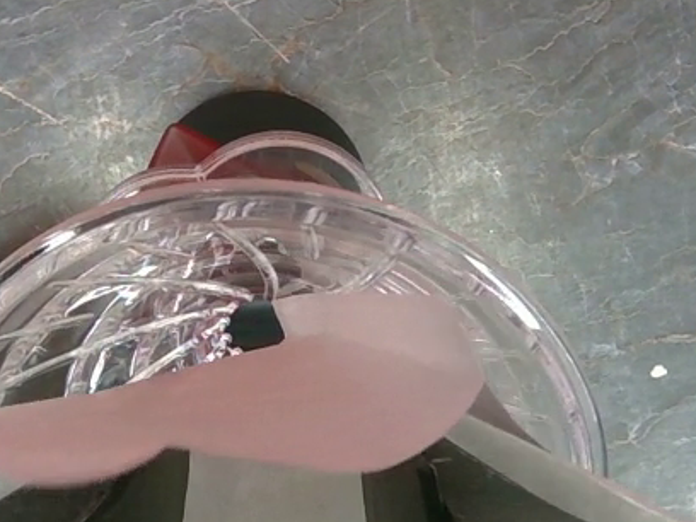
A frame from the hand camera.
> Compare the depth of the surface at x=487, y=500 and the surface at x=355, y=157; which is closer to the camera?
The surface at x=487, y=500
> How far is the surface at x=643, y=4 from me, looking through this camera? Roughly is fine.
296 mm
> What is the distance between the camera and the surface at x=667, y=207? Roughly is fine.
322 mm
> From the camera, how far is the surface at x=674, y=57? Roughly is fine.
304 mm
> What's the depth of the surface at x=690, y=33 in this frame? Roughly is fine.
302 mm
